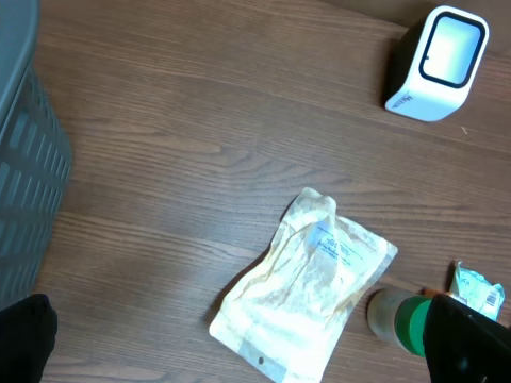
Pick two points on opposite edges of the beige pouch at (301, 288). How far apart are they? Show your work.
Physical size ≈ 12.1 cm
Edge pixels: (262, 261), (345, 320)
Size in pixels = √((345 − 262)² + (320 − 261)²) = 102 px
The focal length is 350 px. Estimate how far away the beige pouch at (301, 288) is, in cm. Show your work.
Distance = focal length × physical size ÷ size in pixels = 350 × 12.1 ÷ 102 = 41.5 cm
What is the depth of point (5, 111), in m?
0.17
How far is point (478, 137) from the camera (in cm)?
51.7
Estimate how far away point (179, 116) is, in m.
0.45
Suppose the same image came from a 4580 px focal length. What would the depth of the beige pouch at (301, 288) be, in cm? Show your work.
Distance = focal length × physical size ÷ size in pixels = 4580 × 12.1 ÷ 102 = 543.3 cm
